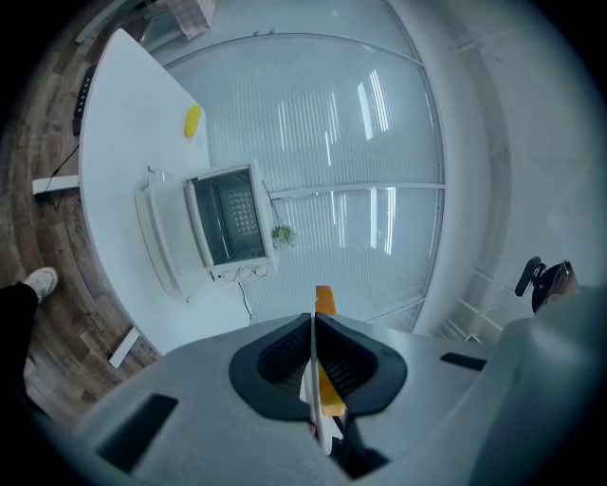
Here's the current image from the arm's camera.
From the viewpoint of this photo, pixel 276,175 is 68.6 cm away.
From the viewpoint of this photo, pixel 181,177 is 37.5 cm away.
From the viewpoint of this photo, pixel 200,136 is 48.1 cm away.
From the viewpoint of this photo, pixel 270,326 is 8.3 cm away.
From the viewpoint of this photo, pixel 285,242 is 58.6 cm away.
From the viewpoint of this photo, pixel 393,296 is 113.8 cm away.
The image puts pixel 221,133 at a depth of 56.1 cm.
